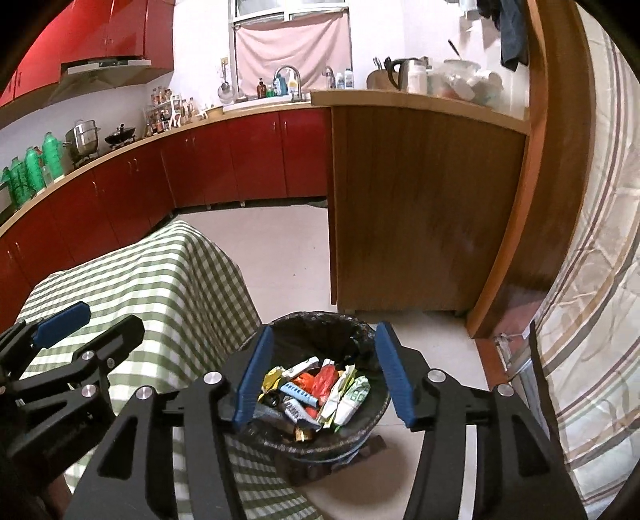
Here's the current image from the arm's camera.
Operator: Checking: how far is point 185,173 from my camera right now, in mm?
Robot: Approx. 1639 mm
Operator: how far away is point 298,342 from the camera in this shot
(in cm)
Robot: Approx. 39 cm
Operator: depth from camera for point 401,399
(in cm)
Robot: Approx. 7 cm
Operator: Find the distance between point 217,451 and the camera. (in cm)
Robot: Approx. 4 cm
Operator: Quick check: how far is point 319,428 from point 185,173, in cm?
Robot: Approx. 202 cm
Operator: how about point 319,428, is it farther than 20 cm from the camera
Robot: Yes
